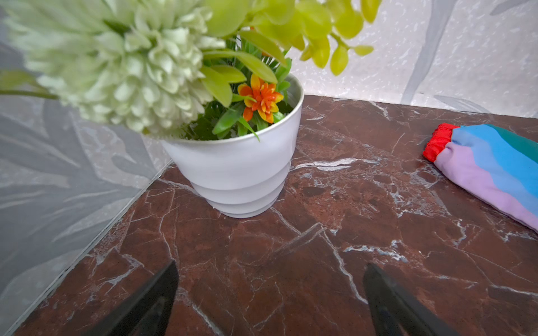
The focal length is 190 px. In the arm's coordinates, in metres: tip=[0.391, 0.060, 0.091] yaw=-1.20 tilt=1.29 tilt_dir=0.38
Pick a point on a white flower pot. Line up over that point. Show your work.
White flower pot: pixel (236, 170)
Going straight down, the gripper lands at: (272, 317)
Offset right in the picture ≈ -0.021 m
Offset up in the picture ≈ 0.065 m
Picture right, in the arm's axes = (cos(yaw), sin(yaw)) = (cos(-1.20), sin(-1.20)) = (0.362, -0.932)
Picture up, in the arm's axes = (-sin(yaw), cos(yaw)) = (0.932, 0.362)
Move = offset right · picture right + offset up · picture up = -0.021 · (0.362, -0.932) + 0.065 · (0.932, 0.362) = (0.053, 0.043) m
New position = tip + move = (0.391, 0.060) + (0.053, 0.043) = (0.444, 0.103) m
Distance to move = √(0.053² + 0.043²) = 0.068 m
Lined up before moving (within 0.02 m)? 0.068 ≥ 0.02, so no
